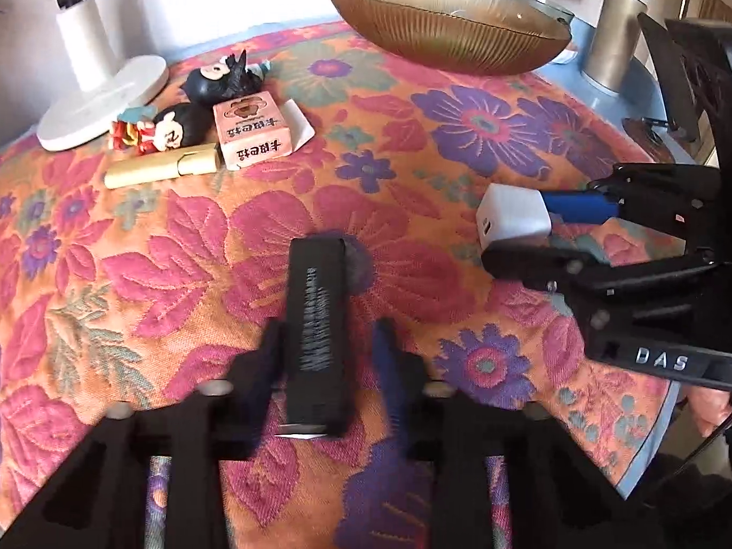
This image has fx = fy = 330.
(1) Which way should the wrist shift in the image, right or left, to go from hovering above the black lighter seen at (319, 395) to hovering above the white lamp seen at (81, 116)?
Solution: Left
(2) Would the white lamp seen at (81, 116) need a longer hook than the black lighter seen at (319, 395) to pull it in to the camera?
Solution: Yes
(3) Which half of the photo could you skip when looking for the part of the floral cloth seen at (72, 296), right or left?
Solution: Right
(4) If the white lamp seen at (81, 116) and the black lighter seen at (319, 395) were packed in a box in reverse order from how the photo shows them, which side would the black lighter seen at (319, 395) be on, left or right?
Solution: Left
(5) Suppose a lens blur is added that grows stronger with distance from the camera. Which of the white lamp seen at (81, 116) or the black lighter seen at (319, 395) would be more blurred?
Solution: The white lamp
